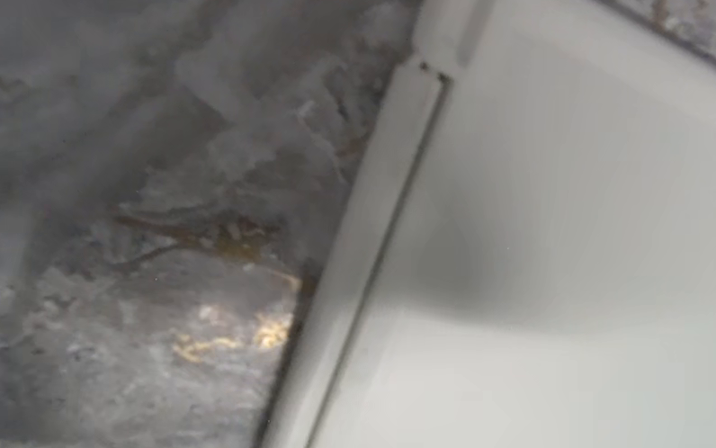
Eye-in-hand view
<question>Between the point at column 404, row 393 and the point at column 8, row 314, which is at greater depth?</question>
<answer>point at column 404, row 393</answer>
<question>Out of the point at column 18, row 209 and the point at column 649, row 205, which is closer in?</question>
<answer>point at column 18, row 209</answer>
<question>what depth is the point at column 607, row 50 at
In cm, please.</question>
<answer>11</answer>
